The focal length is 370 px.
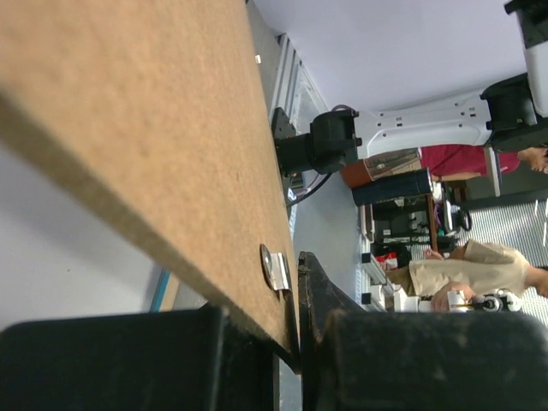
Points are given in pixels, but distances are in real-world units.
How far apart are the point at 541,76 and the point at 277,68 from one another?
1.543ft

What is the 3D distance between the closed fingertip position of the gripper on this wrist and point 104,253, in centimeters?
24.0

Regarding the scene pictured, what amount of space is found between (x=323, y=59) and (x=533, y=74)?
1.693 ft

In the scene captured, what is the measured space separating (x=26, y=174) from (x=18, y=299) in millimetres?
91

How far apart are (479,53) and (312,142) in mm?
487

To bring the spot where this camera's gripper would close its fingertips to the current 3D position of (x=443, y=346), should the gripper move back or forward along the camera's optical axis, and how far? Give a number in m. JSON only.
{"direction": "back", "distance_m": 0.118}

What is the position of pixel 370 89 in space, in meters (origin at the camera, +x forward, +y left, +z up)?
(0.889, -0.237, 0.284)

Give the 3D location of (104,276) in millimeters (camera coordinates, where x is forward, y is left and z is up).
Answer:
(326, 144, -61)

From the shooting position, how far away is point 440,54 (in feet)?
2.58

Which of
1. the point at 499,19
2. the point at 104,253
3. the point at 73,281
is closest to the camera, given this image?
the point at 73,281

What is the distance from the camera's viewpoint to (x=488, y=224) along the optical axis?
12.714 feet

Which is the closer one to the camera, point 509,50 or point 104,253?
point 104,253

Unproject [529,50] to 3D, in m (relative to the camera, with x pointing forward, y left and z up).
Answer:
(0.352, -0.258, 0.157)

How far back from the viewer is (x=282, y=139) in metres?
0.64

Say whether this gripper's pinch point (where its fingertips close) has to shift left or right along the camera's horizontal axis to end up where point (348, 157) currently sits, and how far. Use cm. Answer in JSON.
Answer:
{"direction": "right", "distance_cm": 10.9}

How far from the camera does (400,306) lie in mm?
1119

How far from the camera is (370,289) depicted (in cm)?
99.3

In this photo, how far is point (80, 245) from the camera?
31.4 cm

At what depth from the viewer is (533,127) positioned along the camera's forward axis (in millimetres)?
474

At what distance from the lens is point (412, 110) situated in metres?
0.54

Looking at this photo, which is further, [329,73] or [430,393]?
[329,73]

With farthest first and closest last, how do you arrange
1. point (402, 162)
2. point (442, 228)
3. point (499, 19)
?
point (442, 228), point (402, 162), point (499, 19)

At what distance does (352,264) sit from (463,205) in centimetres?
364.7

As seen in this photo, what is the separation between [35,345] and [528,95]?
60.6 cm

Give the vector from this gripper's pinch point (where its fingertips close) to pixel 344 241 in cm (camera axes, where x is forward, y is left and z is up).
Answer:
(75.0, -16.6, -7.0)

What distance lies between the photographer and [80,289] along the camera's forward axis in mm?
307

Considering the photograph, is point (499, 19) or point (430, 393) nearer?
point (430, 393)
